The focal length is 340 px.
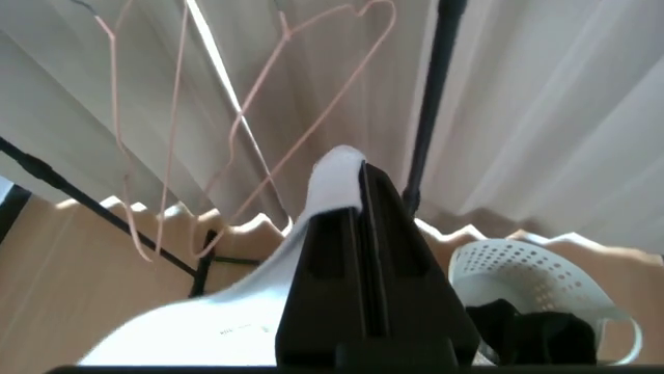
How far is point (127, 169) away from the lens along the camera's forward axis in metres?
1.249

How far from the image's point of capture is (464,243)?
1355mm

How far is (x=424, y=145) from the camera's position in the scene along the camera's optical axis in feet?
1.424

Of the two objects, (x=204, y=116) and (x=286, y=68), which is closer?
(x=286, y=68)

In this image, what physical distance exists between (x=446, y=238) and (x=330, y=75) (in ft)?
3.118

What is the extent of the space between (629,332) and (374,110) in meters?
0.877

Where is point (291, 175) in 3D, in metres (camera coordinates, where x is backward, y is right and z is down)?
(-1.079, -0.126, -0.038)

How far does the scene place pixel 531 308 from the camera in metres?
1.188

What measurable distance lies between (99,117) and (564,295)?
1478 millimetres

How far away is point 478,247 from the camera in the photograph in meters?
1.069

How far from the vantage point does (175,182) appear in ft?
4.146

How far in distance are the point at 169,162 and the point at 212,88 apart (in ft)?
1.458

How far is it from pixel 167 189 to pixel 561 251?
1.616 metres

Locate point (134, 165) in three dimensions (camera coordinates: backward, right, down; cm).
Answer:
(-121.9, -71.5, -7.8)

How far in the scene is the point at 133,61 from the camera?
726mm

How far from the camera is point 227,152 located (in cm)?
101.7

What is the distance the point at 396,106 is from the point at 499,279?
0.873 m

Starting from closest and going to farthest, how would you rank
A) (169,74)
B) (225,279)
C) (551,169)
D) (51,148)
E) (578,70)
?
(578,70) < (169,74) < (551,169) < (51,148) < (225,279)

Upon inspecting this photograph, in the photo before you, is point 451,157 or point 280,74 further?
point 451,157

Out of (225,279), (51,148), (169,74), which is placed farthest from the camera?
(225,279)

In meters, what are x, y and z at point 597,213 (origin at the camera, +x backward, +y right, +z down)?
(-1.083, 0.865, 0.086)

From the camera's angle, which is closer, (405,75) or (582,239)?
(405,75)

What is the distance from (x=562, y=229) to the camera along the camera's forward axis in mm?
1202
